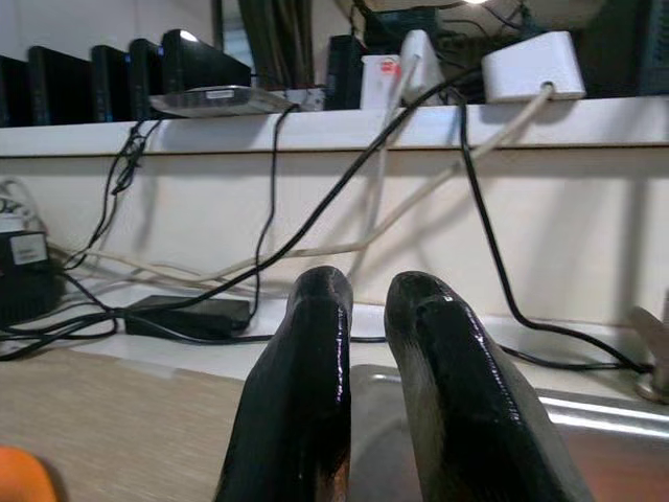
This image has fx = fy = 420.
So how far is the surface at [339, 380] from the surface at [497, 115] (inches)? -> about 14.2 inches
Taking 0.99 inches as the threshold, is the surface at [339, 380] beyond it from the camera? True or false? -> true
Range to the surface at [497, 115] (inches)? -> about 14.3 inches
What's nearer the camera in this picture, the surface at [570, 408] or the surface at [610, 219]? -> the surface at [570, 408]
